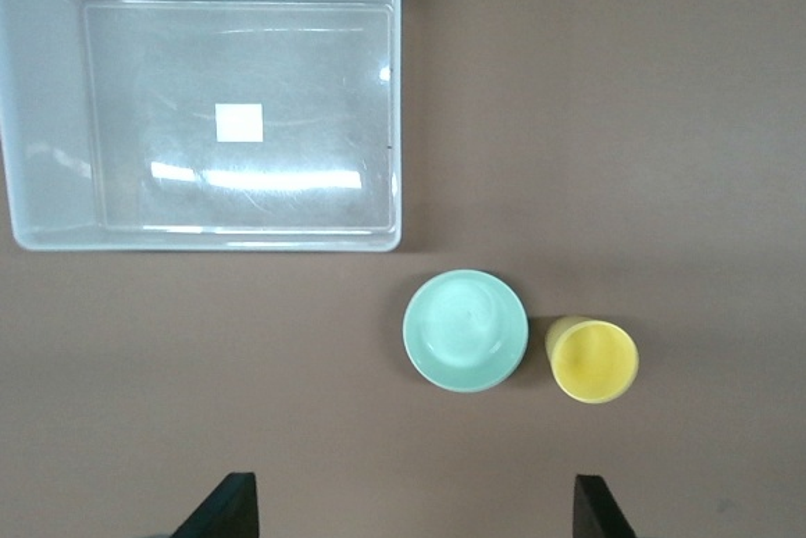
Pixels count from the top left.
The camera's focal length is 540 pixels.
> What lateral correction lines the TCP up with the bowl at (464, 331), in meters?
right 0.026
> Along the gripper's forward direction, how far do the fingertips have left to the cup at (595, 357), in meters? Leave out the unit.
0.356
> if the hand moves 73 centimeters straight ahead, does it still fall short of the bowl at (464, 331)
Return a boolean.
false
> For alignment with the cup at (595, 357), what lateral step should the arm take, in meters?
right 0.151
